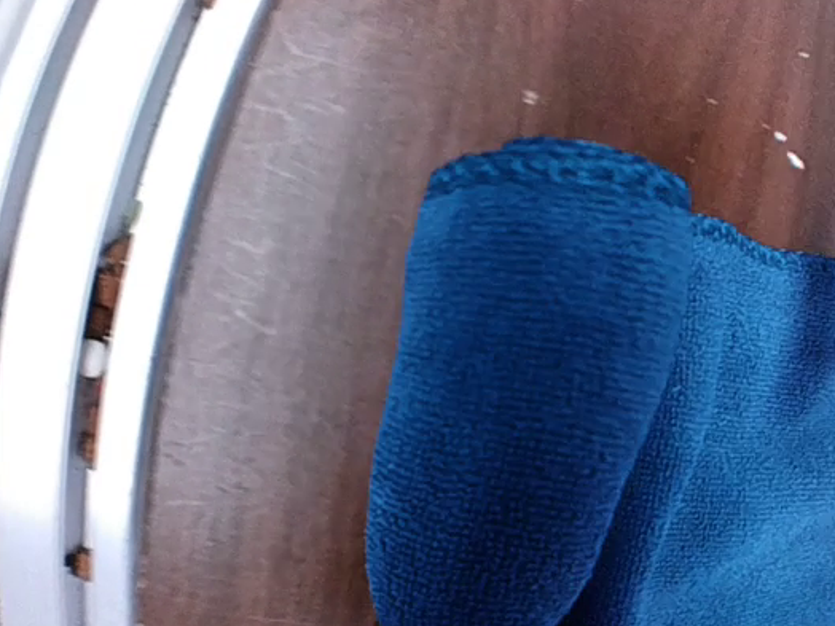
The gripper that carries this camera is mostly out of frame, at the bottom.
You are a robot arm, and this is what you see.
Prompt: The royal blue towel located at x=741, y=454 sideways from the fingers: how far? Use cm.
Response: 5.9 centimetres to the right

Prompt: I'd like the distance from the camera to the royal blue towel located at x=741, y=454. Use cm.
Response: 10.0 centimetres

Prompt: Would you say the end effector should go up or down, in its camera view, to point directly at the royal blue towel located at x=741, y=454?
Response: up

